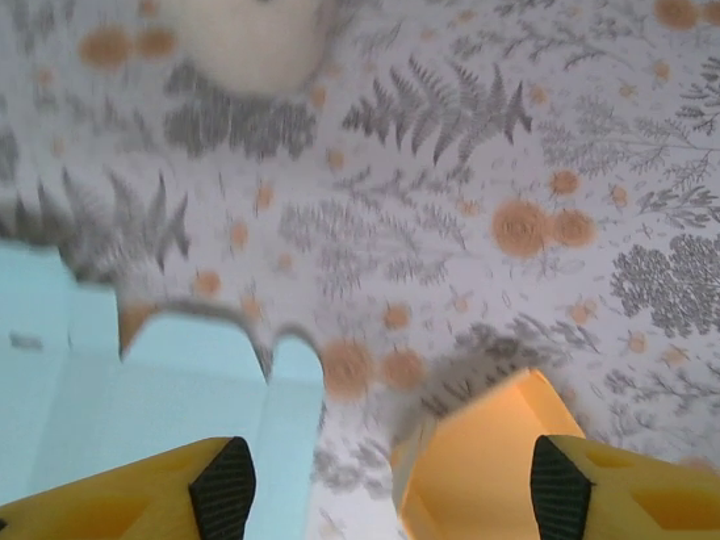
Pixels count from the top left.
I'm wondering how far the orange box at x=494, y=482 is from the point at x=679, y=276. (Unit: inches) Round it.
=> 8 inches
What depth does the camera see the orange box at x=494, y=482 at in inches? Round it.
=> 13 inches
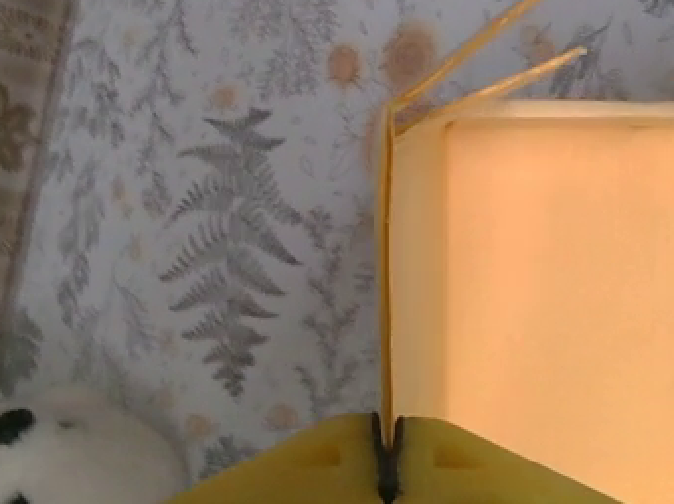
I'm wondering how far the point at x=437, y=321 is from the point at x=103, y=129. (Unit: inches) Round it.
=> 12 inches
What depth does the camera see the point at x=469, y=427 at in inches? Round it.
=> 11 inches
